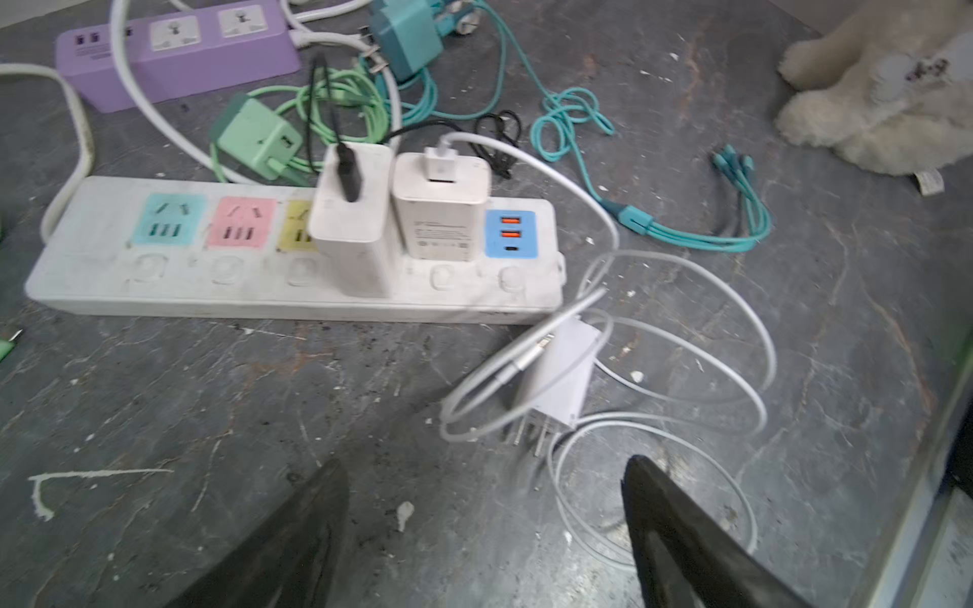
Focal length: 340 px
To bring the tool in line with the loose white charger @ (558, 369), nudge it right.
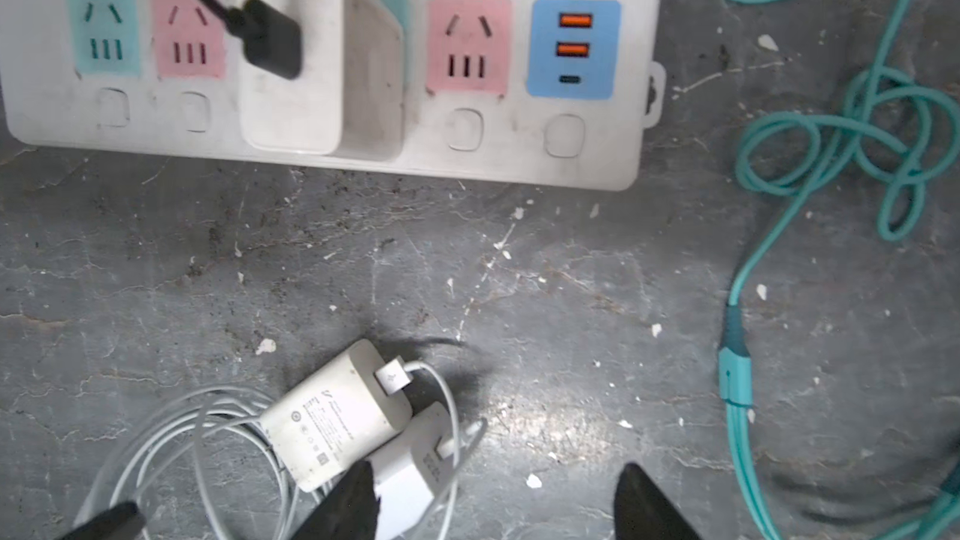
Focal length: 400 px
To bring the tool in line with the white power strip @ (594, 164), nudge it right.
